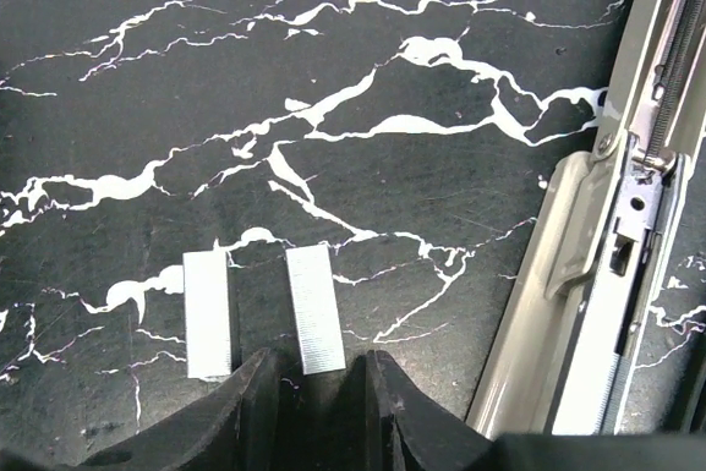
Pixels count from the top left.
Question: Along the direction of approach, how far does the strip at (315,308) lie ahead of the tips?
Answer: 0.016 m.

